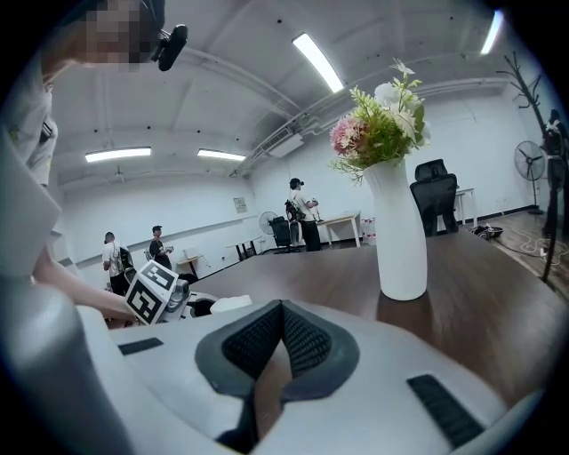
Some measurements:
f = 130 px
Euclidean distance the point at <371, 212> to the vase seen at <401, 230>: 10 feet.
real distance the point at <186, 195> to the point at <171, 232>: 3 feet.
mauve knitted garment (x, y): Can't see any mauve knitted garment.
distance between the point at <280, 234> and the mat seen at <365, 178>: Not in the image.
